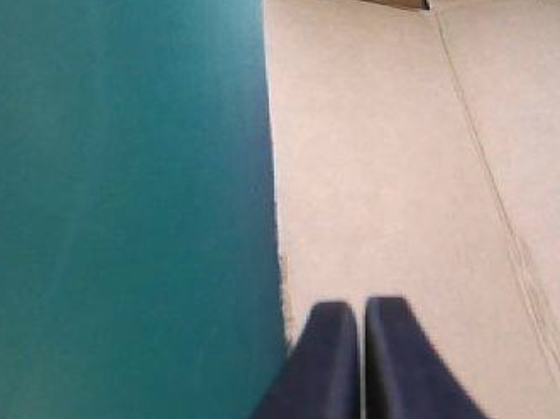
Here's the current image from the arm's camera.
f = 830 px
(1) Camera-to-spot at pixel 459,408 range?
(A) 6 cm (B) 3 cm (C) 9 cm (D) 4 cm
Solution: C
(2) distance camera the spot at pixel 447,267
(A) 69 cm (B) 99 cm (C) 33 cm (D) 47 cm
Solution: C
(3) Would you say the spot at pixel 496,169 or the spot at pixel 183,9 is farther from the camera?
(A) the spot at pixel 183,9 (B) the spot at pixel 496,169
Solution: A
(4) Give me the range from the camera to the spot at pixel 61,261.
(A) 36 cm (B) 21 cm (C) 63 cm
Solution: A
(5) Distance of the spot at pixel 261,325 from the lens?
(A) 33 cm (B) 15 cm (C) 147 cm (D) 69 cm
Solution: A
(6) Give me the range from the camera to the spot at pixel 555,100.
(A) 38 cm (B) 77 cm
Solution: A
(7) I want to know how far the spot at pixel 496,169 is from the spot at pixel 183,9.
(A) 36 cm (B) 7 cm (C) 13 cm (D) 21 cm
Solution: D
